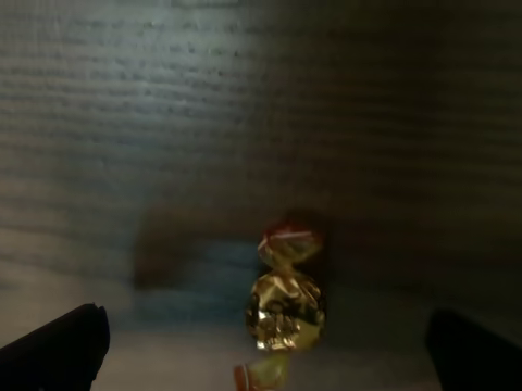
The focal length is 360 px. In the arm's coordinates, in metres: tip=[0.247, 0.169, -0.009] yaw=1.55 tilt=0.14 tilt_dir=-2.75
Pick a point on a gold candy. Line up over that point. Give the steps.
Gold candy: at (284, 310)
Where the gripper would land: (272, 308)
Gap right in the picture: about 0.003 m
Gap up in the picture: about 0.001 m
Picture right, in the arm's axes = (cos(yaw), sin(yaw)) = (cos(1.55), sin(1.55)) = (0.021, 1.000)
Picture up, in the arm's axes = (-sin(yaw), cos(yaw)) = (-1.000, 0.021)
Move = gap right * picture right + gap up * picture up = 0.003 * (0.021, 1.000) + 0.001 * (-1.000, 0.021) = (-0.001, 0.003) m
New position = tip + move = (0.247, 0.169) + (-0.001, 0.003) = (0.246, 0.172) m
Distance to move = sqrt((-0.001)^2 + 0.003^2) = 0.003 m
Lined up before moving (within 0.02 m)? 0.003 < 0.02, so yes
